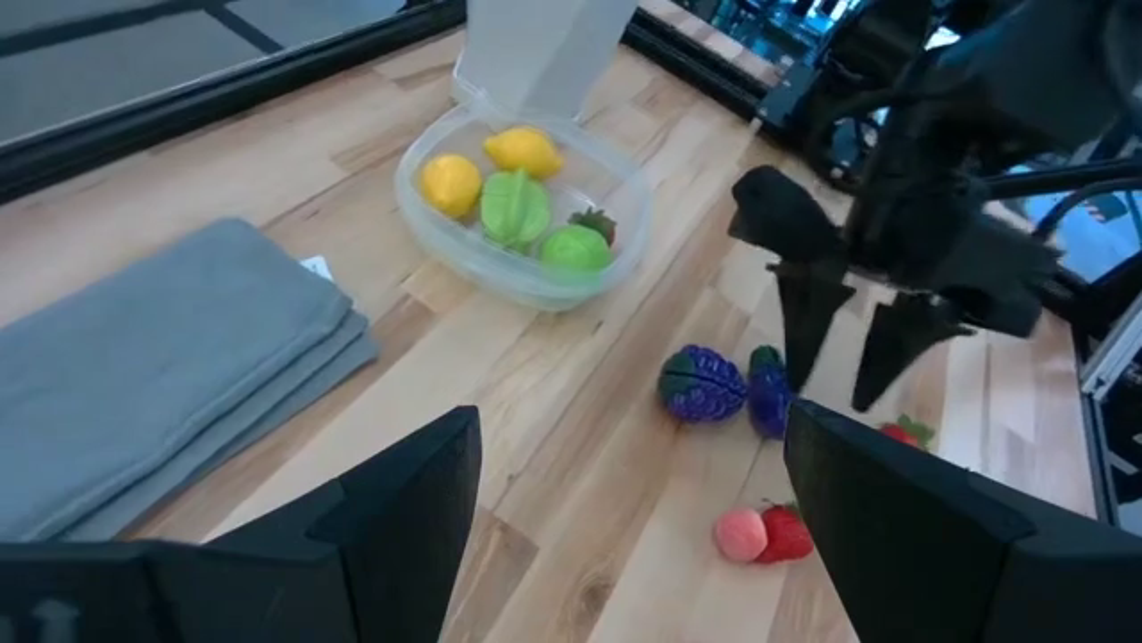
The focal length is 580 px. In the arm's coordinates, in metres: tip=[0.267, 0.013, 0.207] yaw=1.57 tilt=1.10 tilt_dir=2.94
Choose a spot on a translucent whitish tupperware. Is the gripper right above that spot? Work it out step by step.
Translucent whitish tupperware: at (600, 181)
Spot straight below the gripper: below the image
Offset right in the image ≈ 0.086 m
Offset up in the image ≈ 0.379 m
Image right, in the arm's axes = (cos(yaw), sin(yaw)) = (cos(1.57), sin(1.57)) = (0.001, 1.000)
Image up, in the arm's axes = (-sin(yaw), cos(yaw)) = (-1.000, 0.001)
Move = offset right × image right + offset up × image up = 0.086 × (0.001, 1.000) + 0.379 × (-1.000, 0.001) = (-0.379, 0.086) m
New position = tip + move = (0.267, 0.013) + (-0.379, 0.086) = (-0.112, 0.099) m
Distance to move = √((-0.379)² + 0.086²) = 0.389 m
Lined up (within 0.02 m)? 0.389 ≥ 0.02, so no
